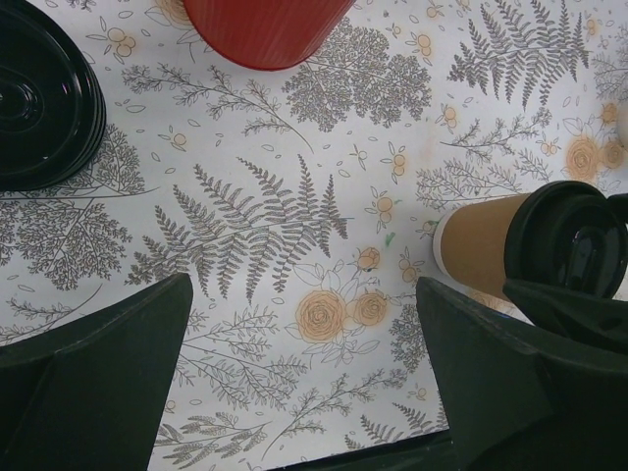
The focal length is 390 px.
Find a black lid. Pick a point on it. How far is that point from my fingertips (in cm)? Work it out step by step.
Where the fingertips would meet: at (302, 285), depth ≈ 14.9 cm
Black lid: at (53, 112), depth ≈ 19.0 cm
Forward = object depth - fingertip depth = 19.0 - 14.9 = 4.1 cm
Right of the fingertips ≈ -12.5 cm
Down from the fingertips ≈ -8.1 cm
Distance = √(forward² + right² + down²) = √(4.1² + (-12.5)² + (-8.1)²) = 15.4 cm
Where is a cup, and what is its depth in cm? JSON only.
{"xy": [262, 34], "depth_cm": 21.7}
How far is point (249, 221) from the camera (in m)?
0.27
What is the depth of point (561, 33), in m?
0.34
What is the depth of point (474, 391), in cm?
9.9
